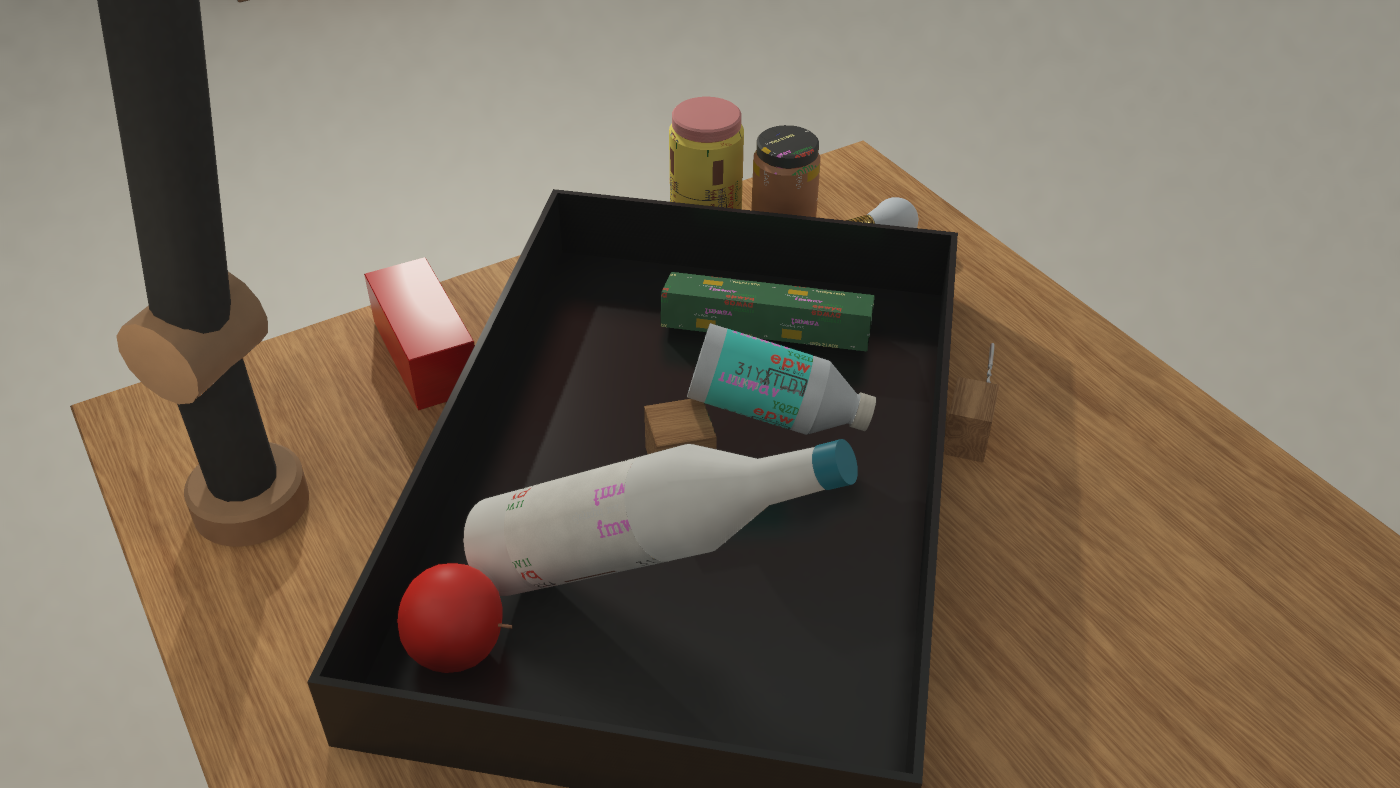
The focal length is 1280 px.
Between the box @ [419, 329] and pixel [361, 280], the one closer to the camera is the box @ [419, 329].
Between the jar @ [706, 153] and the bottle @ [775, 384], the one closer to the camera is the bottle.
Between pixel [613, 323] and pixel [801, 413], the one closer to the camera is pixel [801, 413].
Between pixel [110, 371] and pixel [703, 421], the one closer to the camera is pixel [703, 421].
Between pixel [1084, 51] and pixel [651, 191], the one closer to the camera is pixel [651, 191].
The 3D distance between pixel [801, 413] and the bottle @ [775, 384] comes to 0.03 m.
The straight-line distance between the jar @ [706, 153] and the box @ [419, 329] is 0.34 m.
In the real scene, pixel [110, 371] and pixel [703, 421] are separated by 1.46 m, point to point.
